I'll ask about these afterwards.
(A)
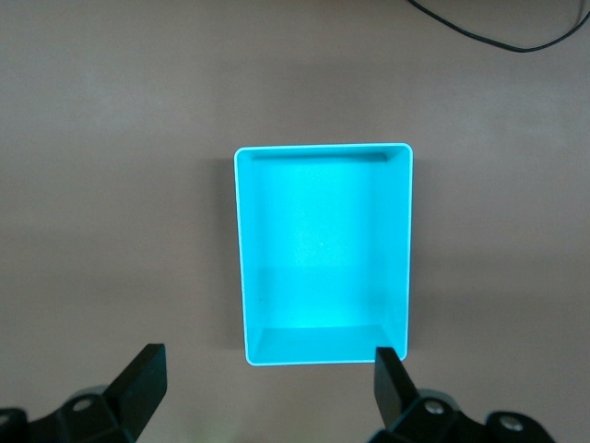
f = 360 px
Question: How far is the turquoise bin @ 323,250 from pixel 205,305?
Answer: 22.7 centimetres

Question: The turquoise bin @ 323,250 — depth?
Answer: 60.5 centimetres

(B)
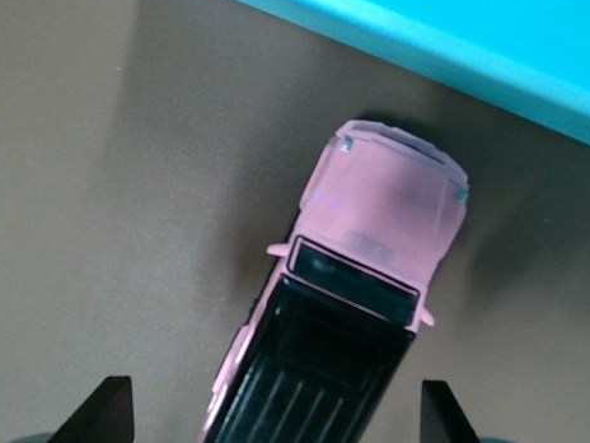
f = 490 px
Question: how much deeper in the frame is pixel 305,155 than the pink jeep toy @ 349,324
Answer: 4.0 centimetres

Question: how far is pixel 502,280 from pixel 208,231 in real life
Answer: 11.4 centimetres

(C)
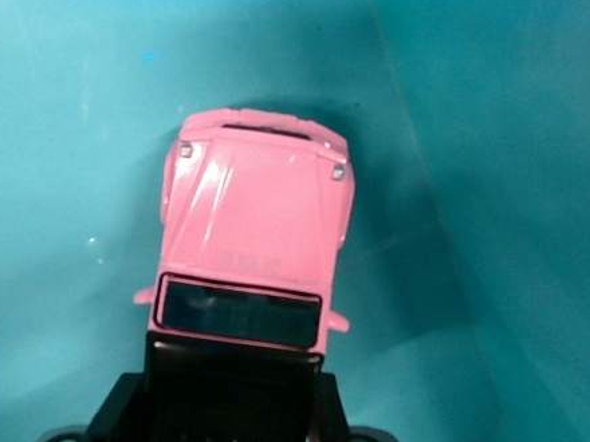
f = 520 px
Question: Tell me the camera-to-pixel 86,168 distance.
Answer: 15.6 centimetres

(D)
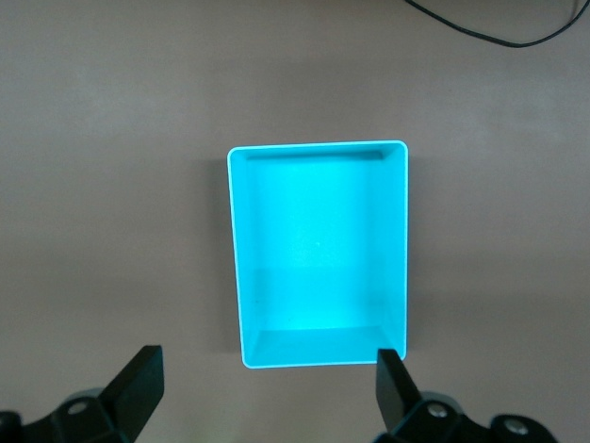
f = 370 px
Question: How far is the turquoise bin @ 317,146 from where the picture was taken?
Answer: 48.0 centimetres

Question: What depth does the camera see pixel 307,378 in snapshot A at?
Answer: 64.5 centimetres

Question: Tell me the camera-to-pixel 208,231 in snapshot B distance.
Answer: 19.3 centimetres

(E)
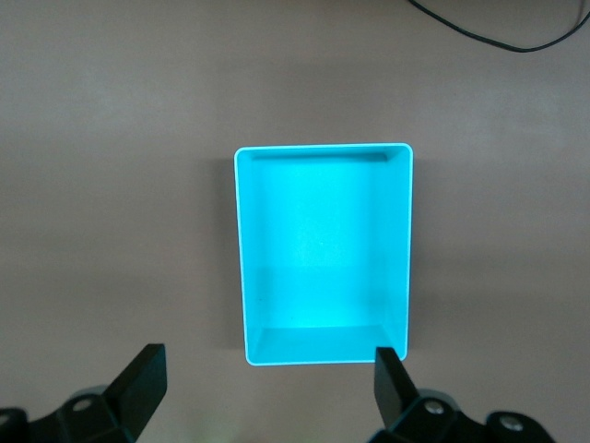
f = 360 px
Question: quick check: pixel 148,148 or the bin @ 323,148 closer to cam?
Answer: the bin @ 323,148

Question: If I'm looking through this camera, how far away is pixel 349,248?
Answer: 60.4 centimetres

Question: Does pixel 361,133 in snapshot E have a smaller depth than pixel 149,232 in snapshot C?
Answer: no

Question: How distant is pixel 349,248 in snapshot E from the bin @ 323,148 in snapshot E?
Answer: 18.7 centimetres

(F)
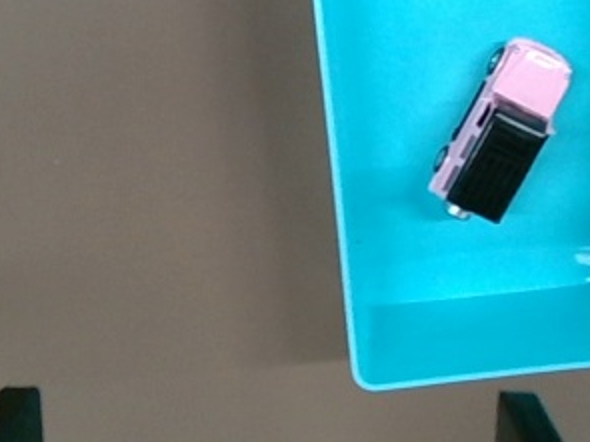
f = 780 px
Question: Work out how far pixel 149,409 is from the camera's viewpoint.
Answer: 64.0 centimetres

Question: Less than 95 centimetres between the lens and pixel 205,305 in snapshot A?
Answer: yes

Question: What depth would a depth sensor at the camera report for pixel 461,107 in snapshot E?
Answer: 57.0 centimetres

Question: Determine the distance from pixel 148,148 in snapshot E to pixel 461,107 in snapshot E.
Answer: 51.1 centimetres

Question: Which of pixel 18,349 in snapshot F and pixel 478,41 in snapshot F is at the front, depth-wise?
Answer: pixel 478,41 in snapshot F

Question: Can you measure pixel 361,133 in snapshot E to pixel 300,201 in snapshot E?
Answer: 14.8 centimetres

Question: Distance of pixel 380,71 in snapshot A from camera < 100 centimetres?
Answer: yes

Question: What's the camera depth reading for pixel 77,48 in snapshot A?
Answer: 55.4 centimetres

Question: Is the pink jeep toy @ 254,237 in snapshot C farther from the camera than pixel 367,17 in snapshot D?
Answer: no

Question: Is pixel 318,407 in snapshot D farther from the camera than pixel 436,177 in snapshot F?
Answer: yes

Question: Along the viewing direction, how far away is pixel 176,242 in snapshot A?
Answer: 60.4 centimetres

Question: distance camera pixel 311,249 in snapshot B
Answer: 14.8 centimetres

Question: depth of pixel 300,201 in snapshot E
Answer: 59.1 centimetres

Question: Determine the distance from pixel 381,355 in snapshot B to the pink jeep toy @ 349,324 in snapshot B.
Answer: 1.3 centimetres

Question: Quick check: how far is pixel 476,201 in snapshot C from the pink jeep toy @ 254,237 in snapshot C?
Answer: 7.0 centimetres

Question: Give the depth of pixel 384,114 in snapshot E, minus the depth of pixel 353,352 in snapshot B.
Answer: 42.8 centimetres

